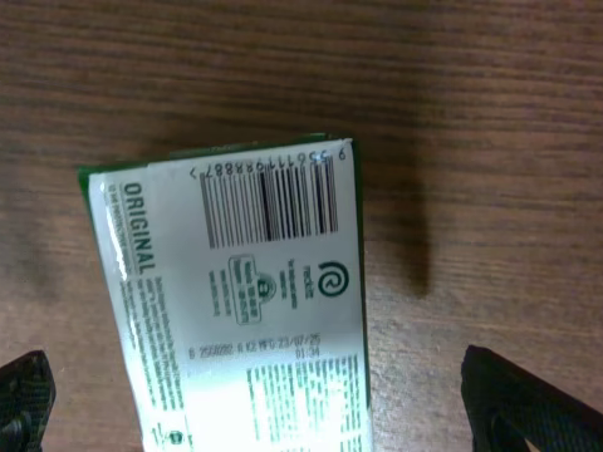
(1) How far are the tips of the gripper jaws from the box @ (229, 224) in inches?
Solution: 1.5
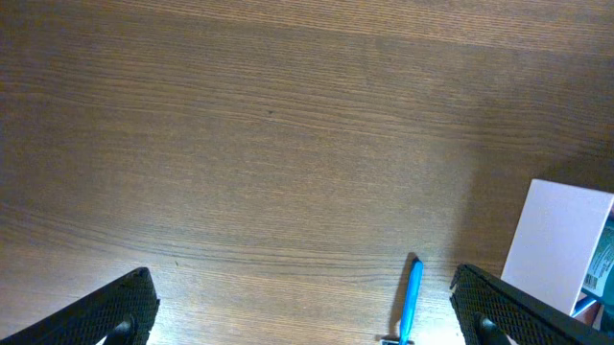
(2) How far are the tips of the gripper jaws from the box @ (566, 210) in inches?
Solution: 11.7
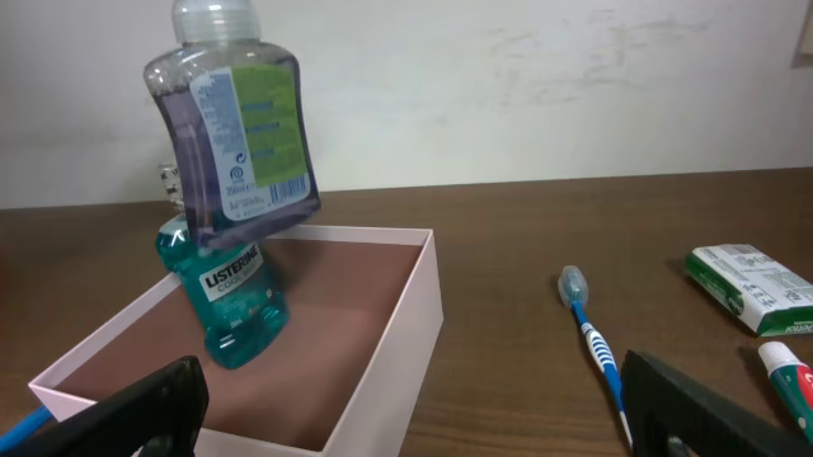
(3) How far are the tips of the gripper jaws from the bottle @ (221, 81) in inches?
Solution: 7.2
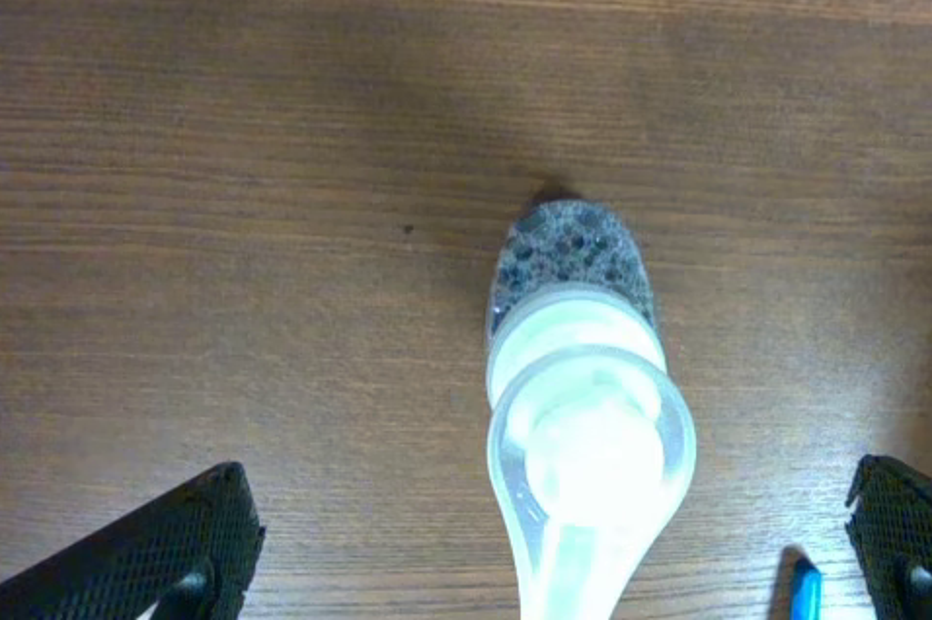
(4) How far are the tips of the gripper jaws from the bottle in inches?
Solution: 0.4
